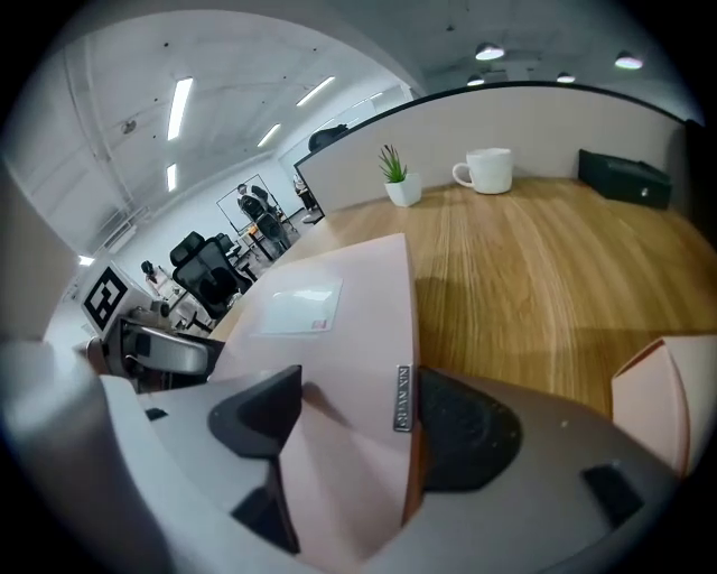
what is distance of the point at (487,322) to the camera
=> About 13.0 cm from the camera.
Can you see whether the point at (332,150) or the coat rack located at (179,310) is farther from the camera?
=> I can't answer that: there isn't a coat rack in the photo.
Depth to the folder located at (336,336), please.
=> Depth: 10.8 cm.
